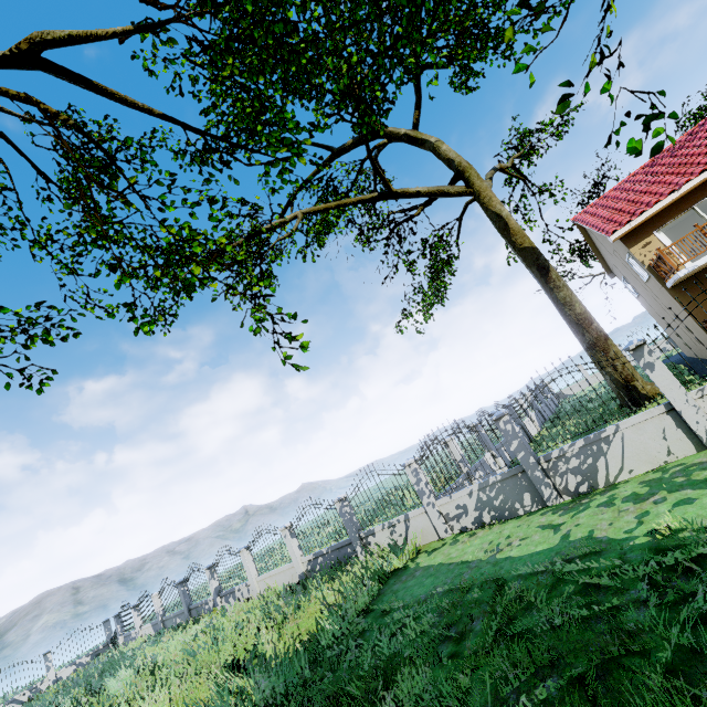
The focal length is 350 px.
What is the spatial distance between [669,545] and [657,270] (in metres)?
14.7

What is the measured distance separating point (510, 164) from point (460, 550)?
23.4m

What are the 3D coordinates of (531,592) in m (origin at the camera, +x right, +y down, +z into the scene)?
(2.42, 3.25, 4.80)

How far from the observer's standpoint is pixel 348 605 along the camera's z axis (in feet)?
24.9

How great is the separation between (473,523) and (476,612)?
15.1ft

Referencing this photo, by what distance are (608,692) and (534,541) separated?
4125mm

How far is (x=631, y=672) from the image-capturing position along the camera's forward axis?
2820 mm

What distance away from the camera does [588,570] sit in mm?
4852

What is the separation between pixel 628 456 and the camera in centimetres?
764

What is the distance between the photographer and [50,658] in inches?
869

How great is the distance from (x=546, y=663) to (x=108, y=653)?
3166 centimetres

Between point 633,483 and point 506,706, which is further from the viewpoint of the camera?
point 633,483

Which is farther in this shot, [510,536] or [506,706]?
[510,536]

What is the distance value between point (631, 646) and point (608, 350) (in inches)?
554

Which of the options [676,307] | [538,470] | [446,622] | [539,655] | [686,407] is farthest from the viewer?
[676,307]

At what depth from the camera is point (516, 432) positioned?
8828mm

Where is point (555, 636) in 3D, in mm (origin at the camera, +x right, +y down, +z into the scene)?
(2174, 3056, 3812)

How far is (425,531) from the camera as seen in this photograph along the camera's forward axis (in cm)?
1044

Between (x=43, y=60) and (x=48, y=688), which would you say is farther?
(x=48, y=688)

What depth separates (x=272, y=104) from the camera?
11.3 meters

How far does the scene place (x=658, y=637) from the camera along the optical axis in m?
3.25

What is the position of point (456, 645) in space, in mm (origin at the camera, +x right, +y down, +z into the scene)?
(1388, 3926, 4750)

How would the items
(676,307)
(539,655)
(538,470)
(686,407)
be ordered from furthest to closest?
(676,307) > (538,470) > (686,407) > (539,655)
